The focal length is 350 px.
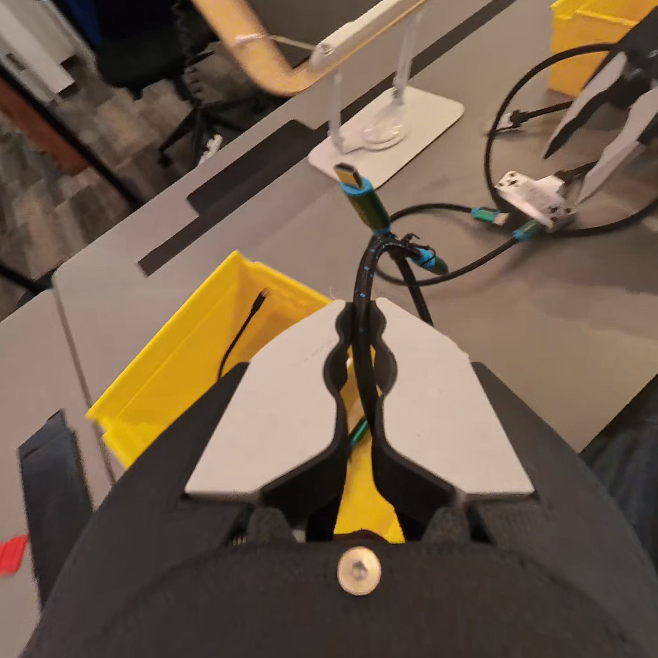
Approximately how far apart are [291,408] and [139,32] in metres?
2.234

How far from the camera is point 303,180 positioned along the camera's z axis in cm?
57.9

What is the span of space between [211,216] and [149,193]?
175.4 centimetres

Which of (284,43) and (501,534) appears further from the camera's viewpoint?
(284,43)

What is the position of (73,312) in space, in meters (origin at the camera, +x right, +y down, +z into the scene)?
(-0.410, -0.025, 0.607)

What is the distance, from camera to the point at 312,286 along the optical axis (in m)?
0.468

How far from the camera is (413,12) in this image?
17.51 inches

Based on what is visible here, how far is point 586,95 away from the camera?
1.059 ft

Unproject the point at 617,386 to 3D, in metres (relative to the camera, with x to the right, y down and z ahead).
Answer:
(0.267, 0.054, 0.293)

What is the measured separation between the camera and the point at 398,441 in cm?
7.1

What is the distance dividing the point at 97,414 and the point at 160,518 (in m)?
0.347

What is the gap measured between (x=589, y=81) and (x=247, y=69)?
1.172 ft

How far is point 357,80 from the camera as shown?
2.196 feet

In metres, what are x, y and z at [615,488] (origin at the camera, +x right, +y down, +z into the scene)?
(0.252, 0.140, 0.278)

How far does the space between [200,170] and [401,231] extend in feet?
1.459

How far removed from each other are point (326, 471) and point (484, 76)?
713 mm

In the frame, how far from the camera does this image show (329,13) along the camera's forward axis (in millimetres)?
392

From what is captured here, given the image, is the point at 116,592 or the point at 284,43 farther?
the point at 284,43

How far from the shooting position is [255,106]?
2097 millimetres

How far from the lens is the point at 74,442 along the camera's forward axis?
19.15 inches

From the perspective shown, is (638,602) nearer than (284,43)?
Yes
